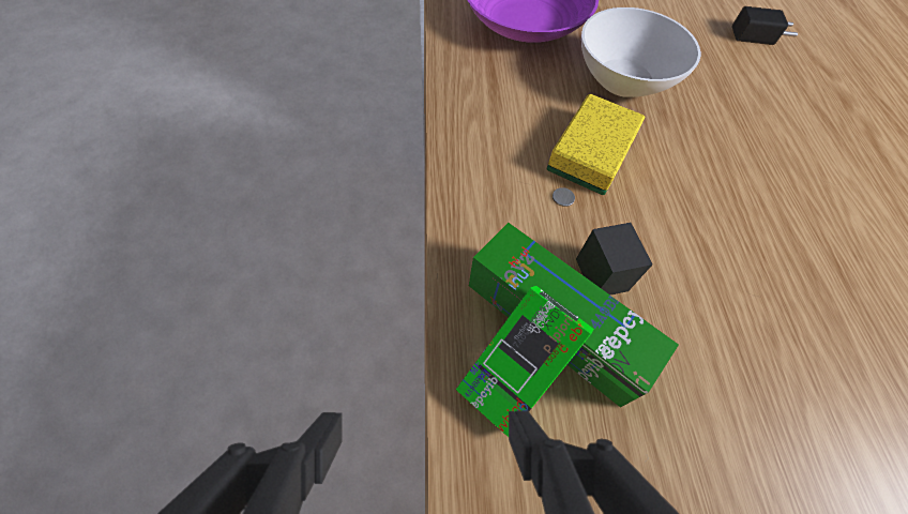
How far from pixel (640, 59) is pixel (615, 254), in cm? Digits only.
27.4
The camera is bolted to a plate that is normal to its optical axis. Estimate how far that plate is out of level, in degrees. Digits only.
30
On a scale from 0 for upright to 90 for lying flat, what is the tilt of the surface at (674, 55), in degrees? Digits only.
34
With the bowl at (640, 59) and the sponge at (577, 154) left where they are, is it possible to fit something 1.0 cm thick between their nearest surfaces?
Yes
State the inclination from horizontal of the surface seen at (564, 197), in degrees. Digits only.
0
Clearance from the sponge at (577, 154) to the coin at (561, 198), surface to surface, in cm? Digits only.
1.0
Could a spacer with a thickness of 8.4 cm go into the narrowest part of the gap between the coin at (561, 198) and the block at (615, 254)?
No
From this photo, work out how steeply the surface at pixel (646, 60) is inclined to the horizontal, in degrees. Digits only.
43
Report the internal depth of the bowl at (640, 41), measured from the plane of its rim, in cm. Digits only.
3.9
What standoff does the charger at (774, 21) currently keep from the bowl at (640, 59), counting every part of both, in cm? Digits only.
11.0
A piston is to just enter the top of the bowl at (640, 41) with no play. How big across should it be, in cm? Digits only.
10.7
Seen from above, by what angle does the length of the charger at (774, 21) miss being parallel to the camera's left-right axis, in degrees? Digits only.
7
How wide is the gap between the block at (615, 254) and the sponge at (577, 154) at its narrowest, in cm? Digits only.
5.7
